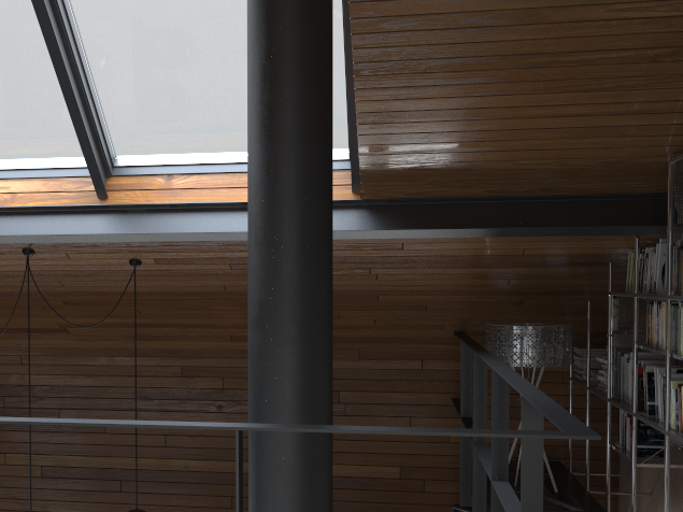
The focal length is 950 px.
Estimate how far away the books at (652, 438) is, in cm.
480.9
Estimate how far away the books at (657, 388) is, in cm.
463.6
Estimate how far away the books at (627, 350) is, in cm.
526.9
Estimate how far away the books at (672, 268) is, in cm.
448.0
